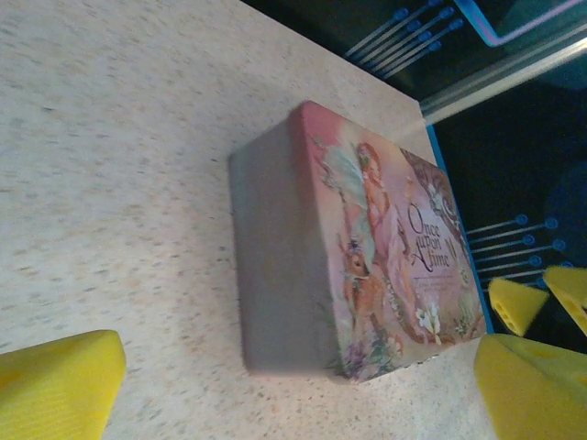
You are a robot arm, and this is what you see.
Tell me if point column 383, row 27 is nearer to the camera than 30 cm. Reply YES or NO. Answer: NO
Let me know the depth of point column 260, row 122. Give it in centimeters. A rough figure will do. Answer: 33
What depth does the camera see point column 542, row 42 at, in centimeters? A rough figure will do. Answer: 57
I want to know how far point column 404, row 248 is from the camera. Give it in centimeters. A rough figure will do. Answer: 28
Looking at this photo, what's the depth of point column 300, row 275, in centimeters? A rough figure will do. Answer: 22
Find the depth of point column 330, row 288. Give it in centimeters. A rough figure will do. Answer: 20
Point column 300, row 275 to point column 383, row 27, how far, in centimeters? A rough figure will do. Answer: 41
